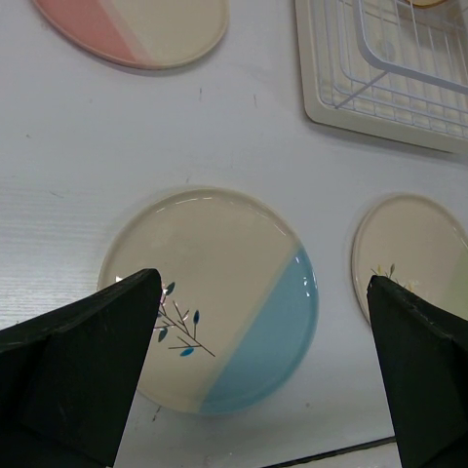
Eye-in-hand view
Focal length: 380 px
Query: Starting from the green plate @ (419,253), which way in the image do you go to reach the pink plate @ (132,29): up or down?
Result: up
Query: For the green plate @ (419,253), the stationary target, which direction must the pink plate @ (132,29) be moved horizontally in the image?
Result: right
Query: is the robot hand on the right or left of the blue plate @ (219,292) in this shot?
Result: right
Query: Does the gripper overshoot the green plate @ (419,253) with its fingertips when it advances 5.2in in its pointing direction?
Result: No.
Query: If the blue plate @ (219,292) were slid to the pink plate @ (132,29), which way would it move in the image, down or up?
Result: up
